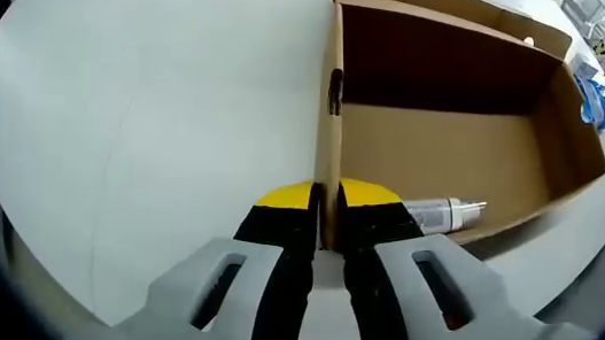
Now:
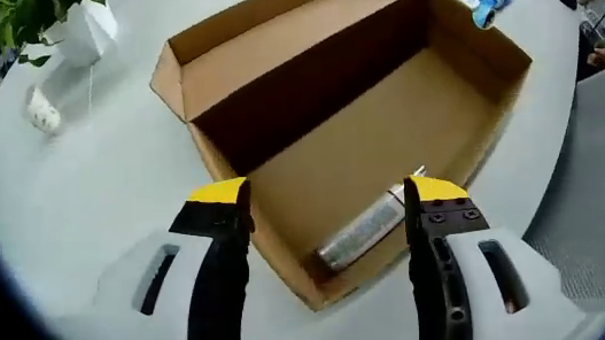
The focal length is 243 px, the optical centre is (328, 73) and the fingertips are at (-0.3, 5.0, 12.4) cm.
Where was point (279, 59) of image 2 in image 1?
[429, 17]
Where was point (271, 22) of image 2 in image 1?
[420, 8]
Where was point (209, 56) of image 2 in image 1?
out of view
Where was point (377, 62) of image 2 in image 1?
[488, 95]
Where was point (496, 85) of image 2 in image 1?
[562, 184]
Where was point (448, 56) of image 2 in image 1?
[539, 136]
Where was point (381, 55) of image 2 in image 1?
[496, 92]
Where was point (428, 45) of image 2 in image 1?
[531, 114]
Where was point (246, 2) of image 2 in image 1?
out of view
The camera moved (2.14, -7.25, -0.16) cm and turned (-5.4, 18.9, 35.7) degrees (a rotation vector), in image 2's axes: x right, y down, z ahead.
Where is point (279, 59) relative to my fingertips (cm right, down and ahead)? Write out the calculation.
In image 1: (429, 17)
Lens distortion: too large to triangulate
Estimated depth ≈ 19.2 cm
Right of the camera = (x − centre x) × depth / focal length = (279 − 328) × 19.2 / 243 = -3.9 cm
Down from the camera = (y − centre y) × depth / focal length = (59 − 73) × 19.2 / 243 = -1.1 cm
Offset = (right, down, depth) − fingertips = (-3.9, -1.1, 19.2) − (-0.3, 5.0, 12.4) = (-3.6, -6.1, 6.8) cm
Between the fingers? no
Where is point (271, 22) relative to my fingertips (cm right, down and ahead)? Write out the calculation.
In image 1: (420, 8)
Lens distortion: too large to triangulate
Estimated depth ≈ 30.9 cm
Right of the camera ≈ -7.6 cm
Down from the camera ≈ -6.7 cm
Offset = (right, down, depth) − fingertips = (-7.6, -6.7, 30.9) − (-0.3, 5.0, 12.4) = (-7.3, -11.7, 18.5) cm
Between the fingers? no
